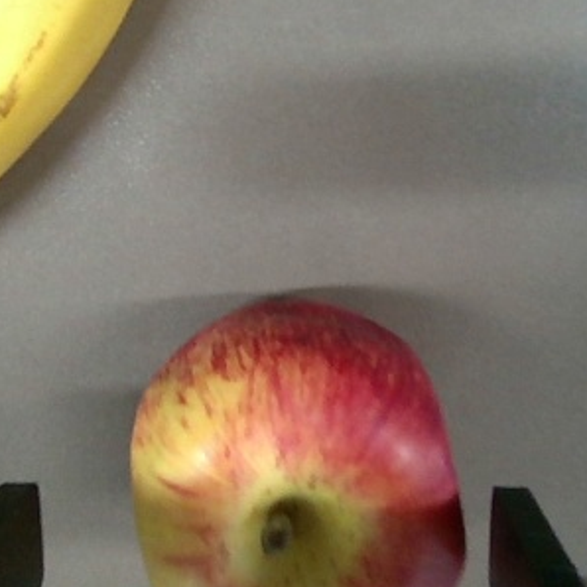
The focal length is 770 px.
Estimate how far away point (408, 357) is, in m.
0.17
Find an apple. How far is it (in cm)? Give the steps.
Location: (298, 491)
Edge pixels: (134, 514), (452, 461)
Apparent span = sqrt((452 - 134)**2 + (514 - 461)**2) = 322 px
Actual span ~ 6.0 cm
Depth = focal length * actual span / apparent span = 770 * 6.0 / 322 = 14.3 cm
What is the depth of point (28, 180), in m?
0.19
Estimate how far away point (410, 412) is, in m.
0.14
